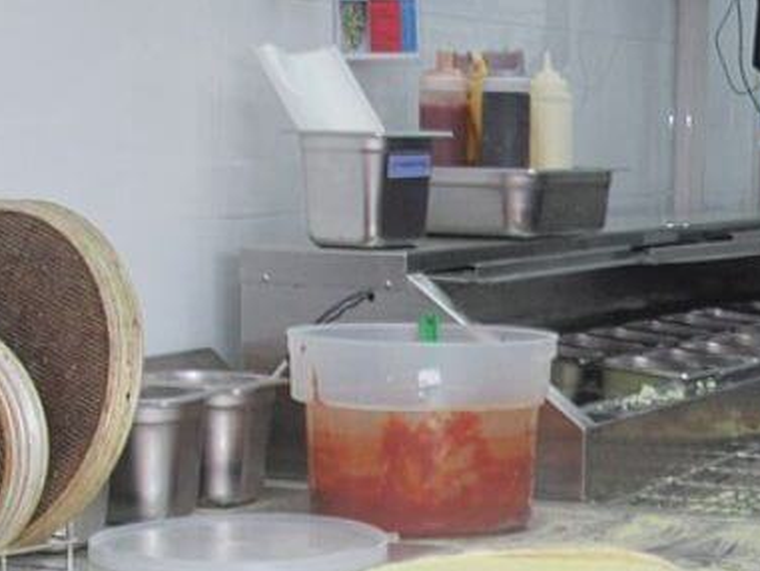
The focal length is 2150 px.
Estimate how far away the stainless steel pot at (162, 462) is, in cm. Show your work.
Edge pixels: (162, 385), (151, 520)
Actual size ≈ 15.8 cm
Size in pixels = sqrt((162 - 151)^2 + (520 - 385)^2) = 135 px
Depth = focal length * actual size / size in pixels = 2150 * 15.8 / 135 = 251.6 cm
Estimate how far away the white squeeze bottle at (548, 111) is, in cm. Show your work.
Edge pixels: (547, 53), (547, 170)
Actual size ≈ 18.7 cm
Size in pixels = 170 - 53 = 117 px
Depth = focal length * actual size / size in pixels = 2150 * 18.7 / 117 = 343.6 cm
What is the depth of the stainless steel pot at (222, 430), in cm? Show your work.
Edge pixels: (213, 369), (213, 506)
Actual size ≈ 17.0 cm
Size in pixels = 506 - 369 = 137 px
Depth = focal length * actual size / size in pixels = 2150 * 17.0 / 137 = 266.8 cm
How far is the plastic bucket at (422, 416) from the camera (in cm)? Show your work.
Edge pixels: (288, 384), (551, 384)
Actual size ≈ 31.3 cm
Size in pixels = 551 - 288 = 263 px
Depth = focal length * actual size / size in pixels = 2150 * 31.3 / 263 = 255.9 cm
